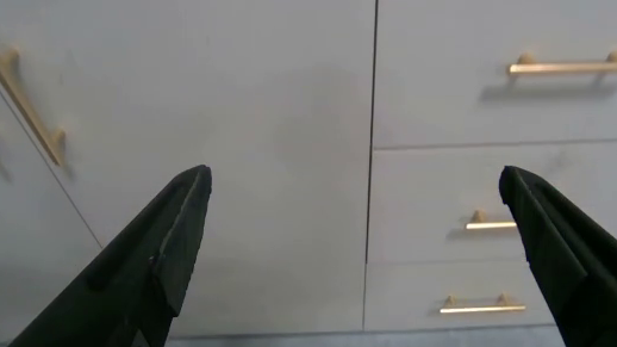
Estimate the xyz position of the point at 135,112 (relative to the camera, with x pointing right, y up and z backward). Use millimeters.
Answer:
(-187, 65, -430)

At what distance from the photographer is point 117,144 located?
46.3cm

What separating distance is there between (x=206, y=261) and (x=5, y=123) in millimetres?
311

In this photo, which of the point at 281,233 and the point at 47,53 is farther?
the point at 281,233

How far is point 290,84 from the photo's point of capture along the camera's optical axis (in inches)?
15.63

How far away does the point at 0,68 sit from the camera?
1.280ft

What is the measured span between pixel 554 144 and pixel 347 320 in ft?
1.536

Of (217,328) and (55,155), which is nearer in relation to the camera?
(55,155)

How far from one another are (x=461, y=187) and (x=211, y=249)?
370mm

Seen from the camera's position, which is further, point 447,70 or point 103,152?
point 103,152

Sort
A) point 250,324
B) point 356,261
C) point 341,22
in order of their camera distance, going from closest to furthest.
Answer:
point 341,22 → point 356,261 → point 250,324

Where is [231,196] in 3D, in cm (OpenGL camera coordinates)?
(-10.0, -3.0, -50.9)

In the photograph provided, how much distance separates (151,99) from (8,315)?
2.072ft

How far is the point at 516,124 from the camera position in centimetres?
41.9

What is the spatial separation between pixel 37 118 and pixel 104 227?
193 millimetres

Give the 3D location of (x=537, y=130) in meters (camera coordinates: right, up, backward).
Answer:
(0.257, 0.048, -0.423)

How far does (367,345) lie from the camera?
32.29 inches

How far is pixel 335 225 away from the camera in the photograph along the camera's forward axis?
539mm

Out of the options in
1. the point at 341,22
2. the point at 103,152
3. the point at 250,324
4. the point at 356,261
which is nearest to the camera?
the point at 341,22

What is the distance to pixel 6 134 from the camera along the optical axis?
46.4cm

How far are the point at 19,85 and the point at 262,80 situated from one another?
0.822 feet

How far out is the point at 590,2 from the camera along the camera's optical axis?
334 mm

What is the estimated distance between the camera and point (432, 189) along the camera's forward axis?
0.485m
